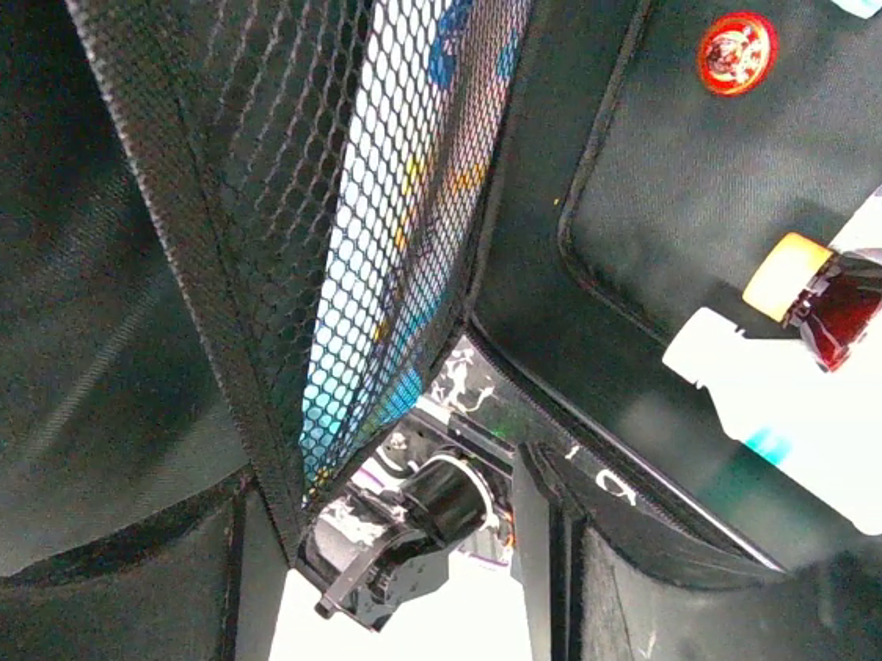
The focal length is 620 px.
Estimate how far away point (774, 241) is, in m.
0.240
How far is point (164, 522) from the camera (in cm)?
9.1
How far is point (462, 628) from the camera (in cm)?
55.9
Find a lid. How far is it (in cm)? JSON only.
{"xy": [791, 266], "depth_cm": 20.8}
